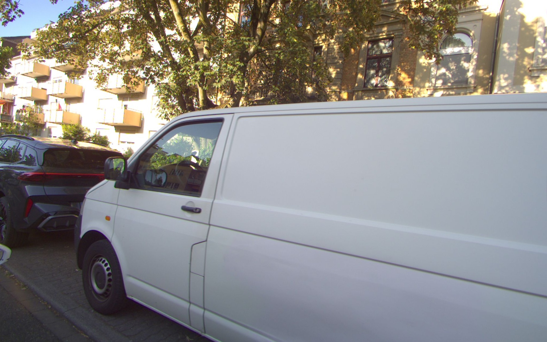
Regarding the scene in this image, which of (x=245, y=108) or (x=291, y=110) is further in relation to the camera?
(x=245, y=108)

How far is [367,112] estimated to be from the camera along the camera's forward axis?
1514mm

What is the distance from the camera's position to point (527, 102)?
126 centimetres

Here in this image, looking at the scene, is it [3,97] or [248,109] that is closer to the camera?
[248,109]

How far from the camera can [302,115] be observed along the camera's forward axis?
1.81 meters

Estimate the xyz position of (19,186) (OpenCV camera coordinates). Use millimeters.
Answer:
(-3362, 96, 3709)

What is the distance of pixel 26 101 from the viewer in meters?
36.2

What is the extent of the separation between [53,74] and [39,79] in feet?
10.8

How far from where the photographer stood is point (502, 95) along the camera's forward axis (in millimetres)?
1210

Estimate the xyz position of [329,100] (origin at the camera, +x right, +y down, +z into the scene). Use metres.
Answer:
(0.30, -0.42, 1.56)

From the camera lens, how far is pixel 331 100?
5.25 ft

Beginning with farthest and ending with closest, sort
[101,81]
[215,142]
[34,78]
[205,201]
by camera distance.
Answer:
1. [34,78]
2. [101,81]
3. [205,201]
4. [215,142]

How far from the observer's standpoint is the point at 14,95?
3846cm

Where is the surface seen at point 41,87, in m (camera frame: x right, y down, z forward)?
(-28.26, -10.65, 34.01)

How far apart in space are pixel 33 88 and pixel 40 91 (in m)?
0.59

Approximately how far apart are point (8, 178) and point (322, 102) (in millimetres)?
4539

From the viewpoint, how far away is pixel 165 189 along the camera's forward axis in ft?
8.26

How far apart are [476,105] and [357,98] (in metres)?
0.52

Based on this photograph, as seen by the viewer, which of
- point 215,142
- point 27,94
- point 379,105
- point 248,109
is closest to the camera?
point 379,105

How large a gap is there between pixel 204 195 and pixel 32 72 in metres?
41.1

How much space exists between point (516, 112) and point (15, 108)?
52.6 meters

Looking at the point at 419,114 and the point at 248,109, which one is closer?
the point at 419,114

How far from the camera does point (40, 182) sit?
3.76 metres
